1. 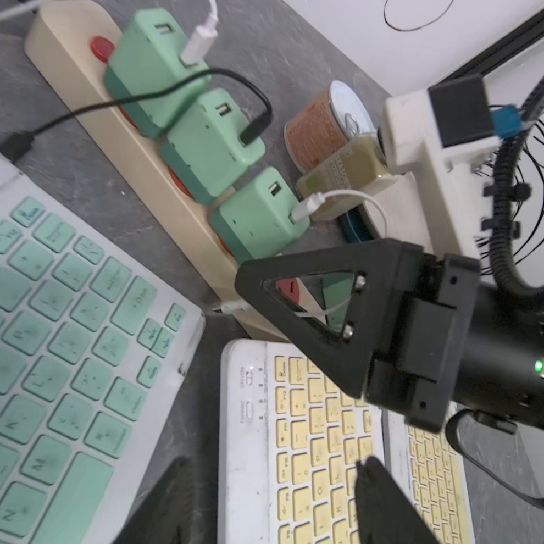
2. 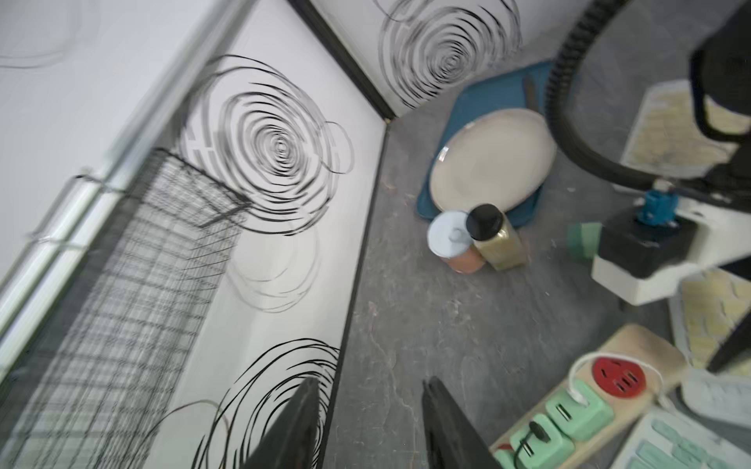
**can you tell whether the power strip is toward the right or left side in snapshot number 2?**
right

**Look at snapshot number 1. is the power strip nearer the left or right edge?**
left

